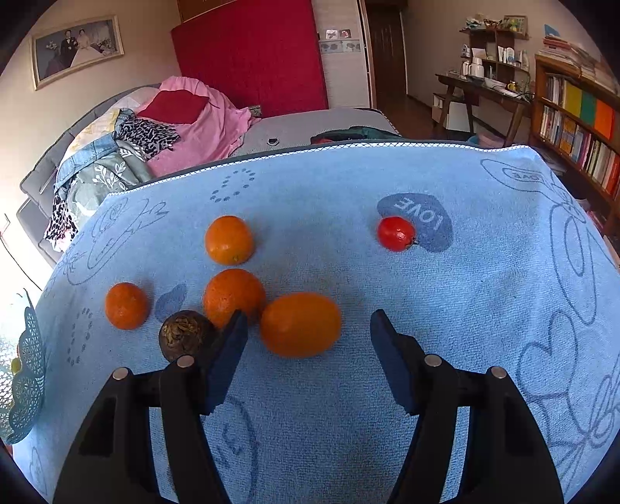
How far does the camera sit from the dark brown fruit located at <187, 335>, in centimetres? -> 12.3 centimetres
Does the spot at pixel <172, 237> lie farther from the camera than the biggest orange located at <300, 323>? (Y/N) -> Y
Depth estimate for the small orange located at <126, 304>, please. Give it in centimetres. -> 13.7 centimetres
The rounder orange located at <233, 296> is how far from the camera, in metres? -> 0.122 metres
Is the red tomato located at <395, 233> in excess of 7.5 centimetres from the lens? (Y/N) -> Y
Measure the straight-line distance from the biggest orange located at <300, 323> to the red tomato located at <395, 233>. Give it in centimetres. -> 8.9 centimetres
